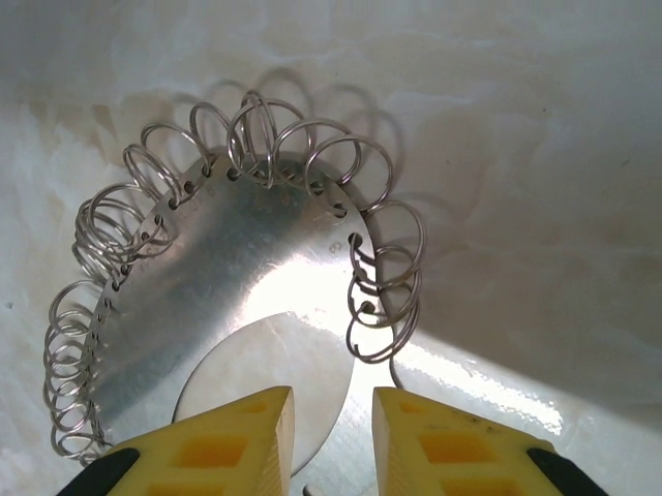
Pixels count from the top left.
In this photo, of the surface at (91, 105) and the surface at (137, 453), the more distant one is the surface at (91, 105).
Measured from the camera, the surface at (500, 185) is 4 inches away.
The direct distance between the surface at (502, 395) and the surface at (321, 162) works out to 3 inches.
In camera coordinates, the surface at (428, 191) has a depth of 4 inches.
